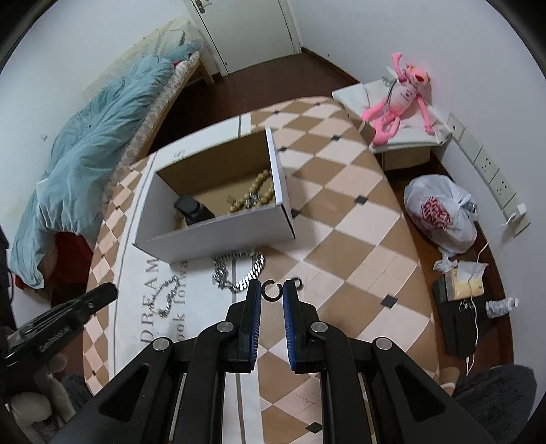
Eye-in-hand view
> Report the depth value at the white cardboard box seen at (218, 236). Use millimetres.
212 mm
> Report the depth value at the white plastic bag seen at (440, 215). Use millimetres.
439 mm
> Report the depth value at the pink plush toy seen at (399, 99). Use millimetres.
550 mm
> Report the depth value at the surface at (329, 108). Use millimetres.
333 mm
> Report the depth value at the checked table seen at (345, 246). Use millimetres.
215 mm
